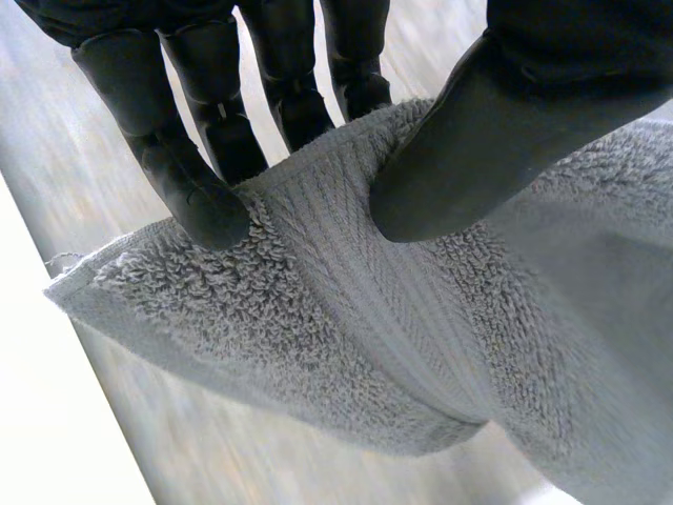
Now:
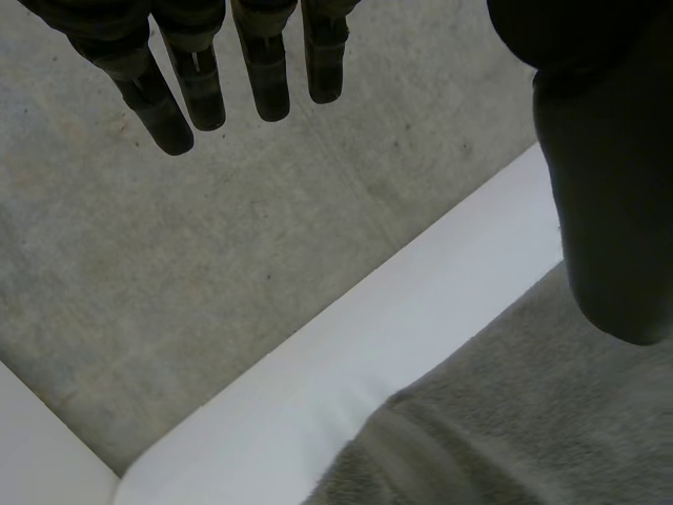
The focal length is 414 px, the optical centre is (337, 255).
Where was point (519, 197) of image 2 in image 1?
out of view
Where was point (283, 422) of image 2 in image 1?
out of view
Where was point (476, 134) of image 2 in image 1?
out of view
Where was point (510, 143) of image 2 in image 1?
out of view
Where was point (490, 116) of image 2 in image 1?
out of view
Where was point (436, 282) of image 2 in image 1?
out of view
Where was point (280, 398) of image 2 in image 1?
out of view
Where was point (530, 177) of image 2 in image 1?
out of view
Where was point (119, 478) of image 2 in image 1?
out of view
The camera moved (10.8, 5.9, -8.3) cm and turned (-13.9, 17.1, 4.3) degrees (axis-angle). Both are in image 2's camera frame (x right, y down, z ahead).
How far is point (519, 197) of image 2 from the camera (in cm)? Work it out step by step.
Same point in image 1: out of view, so can't triangulate
Depth ≈ 60.6 cm
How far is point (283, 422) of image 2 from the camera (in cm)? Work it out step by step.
Same point in image 1: out of view, so can't triangulate
Depth ≈ 44.7 cm
